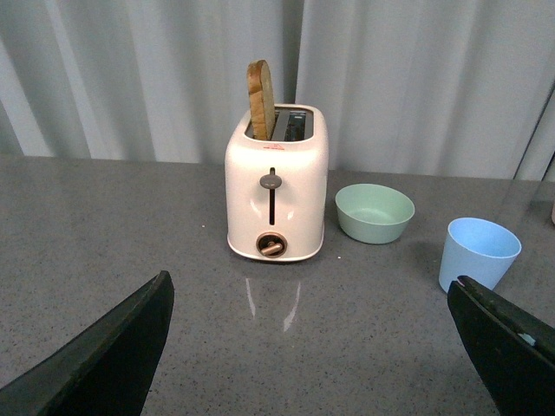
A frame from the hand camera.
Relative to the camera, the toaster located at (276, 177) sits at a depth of 14.7 in.
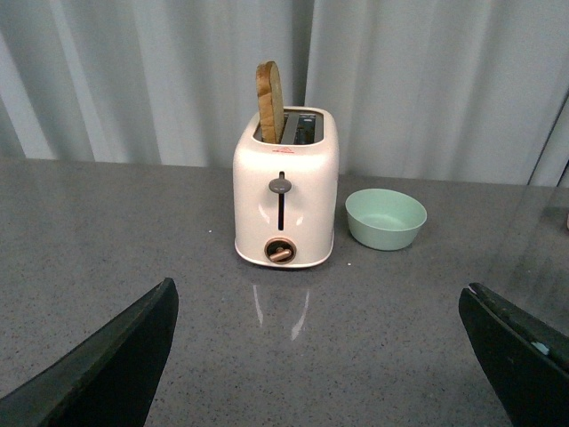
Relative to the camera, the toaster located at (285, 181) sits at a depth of 14.7 in.
